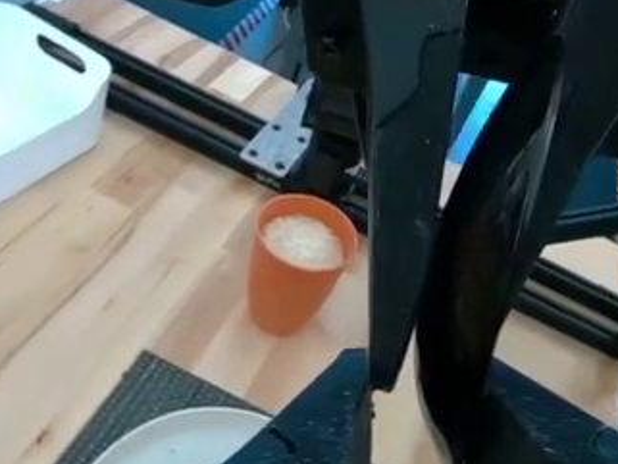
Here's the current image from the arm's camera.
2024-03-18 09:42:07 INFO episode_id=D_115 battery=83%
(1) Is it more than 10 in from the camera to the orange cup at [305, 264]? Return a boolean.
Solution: true
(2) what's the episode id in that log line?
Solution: the episode id is D_115.
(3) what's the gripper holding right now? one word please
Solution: nothing
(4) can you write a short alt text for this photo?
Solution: a black robot gripper hovers over a wooden table with an orange cup of white grains and part of a white plate.
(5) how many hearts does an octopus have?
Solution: an octopus has three hearts.
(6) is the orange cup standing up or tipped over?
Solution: standing upright
